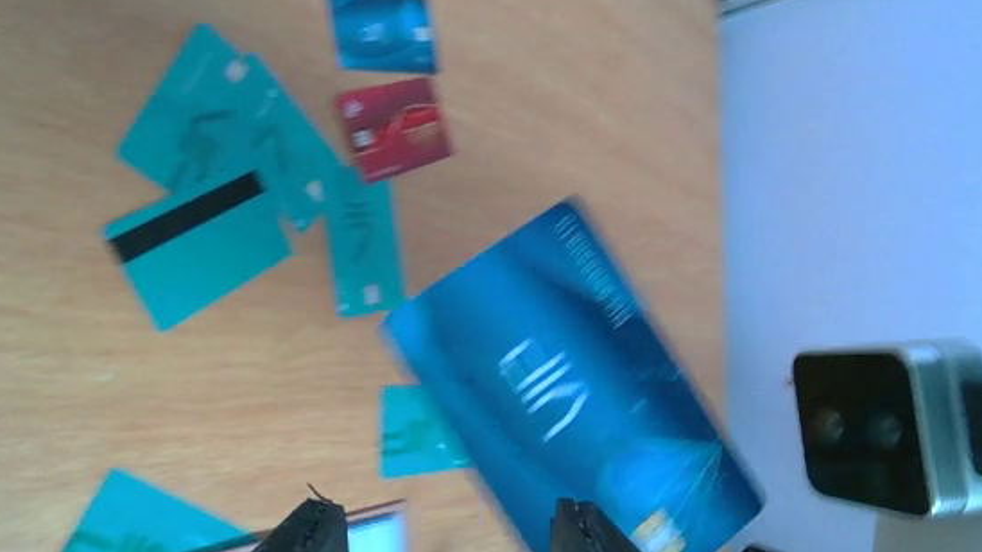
1. After a horizontal flip of this frame, like a selfie preview, where would the teal credit card seen at (x=189, y=250) appear: right or left?
Options: left | right
right
2. Suppose the image is rotated 180 degrees. Which of the teal credit card seen at (x=189, y=250) or the blue card seen at (x=137, y=527) would end up nearer the bottom edge?
Options: the blue card | the teal credit card
the teal credit card
3. Relative to the gripper in the camera image, which side does the teal credit card seen at (x=189, y=250) leave unoccupied, right or left?
Options: right | left
right
4. Using the usual image convention with the origin at the top-left corner, which has a greater row index: the blue card seen at (x=137, y=527) or the teal credit card seen at (x=189, y=250)?
Options: the teal credit card | the blue card
the blue card
5. If the right half of the photo were blacked out, could you still see the blue card seen at (x=137, y=527)?
Options: yes | no
yes
